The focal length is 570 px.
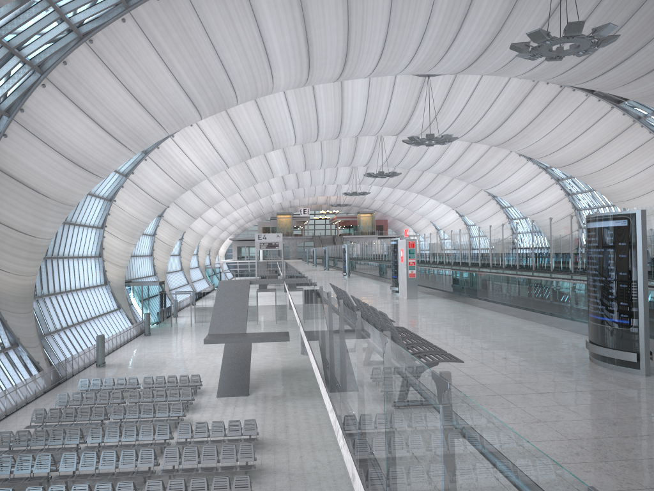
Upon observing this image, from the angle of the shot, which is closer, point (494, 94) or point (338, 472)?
point (338, 472)

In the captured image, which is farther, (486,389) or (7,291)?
(7,291)

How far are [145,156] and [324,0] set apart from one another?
71.3ft

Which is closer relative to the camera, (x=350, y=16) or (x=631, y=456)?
(x=631, y=456)

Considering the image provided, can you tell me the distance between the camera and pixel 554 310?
1070 cm

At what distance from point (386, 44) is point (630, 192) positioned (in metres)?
32.5

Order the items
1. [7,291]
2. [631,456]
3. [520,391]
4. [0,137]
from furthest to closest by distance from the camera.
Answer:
[7,291], [0,137], [520,391], [631,456]

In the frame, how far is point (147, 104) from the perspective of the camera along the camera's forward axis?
26736 mm

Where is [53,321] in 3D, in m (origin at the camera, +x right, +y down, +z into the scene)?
(-16.21, 4.49, 33.62)

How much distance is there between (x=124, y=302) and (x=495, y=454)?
49.2m

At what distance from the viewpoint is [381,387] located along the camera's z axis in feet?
9.49

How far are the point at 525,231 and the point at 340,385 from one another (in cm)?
1185

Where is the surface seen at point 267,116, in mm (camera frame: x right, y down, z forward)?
(-4506, -9816, 43201)

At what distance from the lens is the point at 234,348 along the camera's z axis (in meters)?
29.8

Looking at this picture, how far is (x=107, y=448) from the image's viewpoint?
1790cm

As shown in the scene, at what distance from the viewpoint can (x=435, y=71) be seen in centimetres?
3373

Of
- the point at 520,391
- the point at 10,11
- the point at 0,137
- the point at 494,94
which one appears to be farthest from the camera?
the point at 494,94

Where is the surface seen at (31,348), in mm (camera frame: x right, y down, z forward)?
(-14922, 5211, 28613)

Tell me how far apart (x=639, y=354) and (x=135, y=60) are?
23.4m

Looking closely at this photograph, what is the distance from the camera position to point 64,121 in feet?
82.3

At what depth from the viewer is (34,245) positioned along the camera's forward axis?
28424 mm

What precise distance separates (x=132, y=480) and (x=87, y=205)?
86.3 feet

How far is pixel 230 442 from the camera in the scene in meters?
18.2
